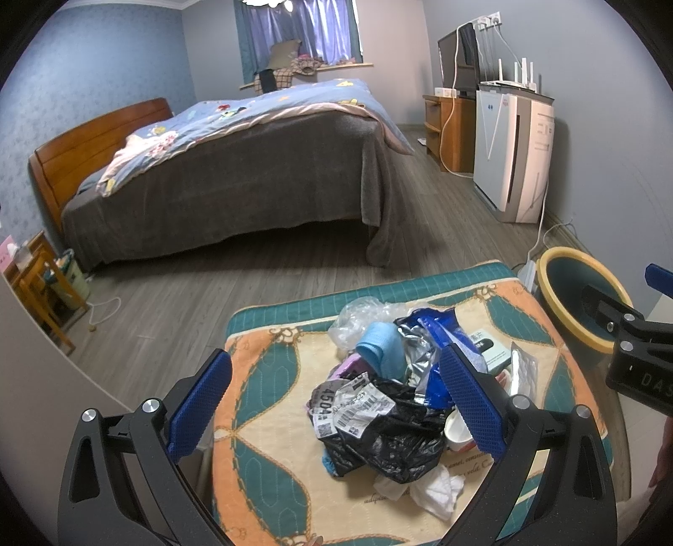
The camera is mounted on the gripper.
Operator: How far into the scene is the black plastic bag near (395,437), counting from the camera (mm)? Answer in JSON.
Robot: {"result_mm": 203}
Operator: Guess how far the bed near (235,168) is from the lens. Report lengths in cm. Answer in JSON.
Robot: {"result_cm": 73.5}
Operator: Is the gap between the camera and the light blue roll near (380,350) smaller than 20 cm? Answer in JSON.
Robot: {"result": false}
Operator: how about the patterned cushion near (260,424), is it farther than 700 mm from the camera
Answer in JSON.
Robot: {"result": false}
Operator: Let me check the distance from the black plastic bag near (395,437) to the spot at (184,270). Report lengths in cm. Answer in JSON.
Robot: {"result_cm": 105.7}
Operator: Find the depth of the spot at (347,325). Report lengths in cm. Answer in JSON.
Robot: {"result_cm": 33.2}
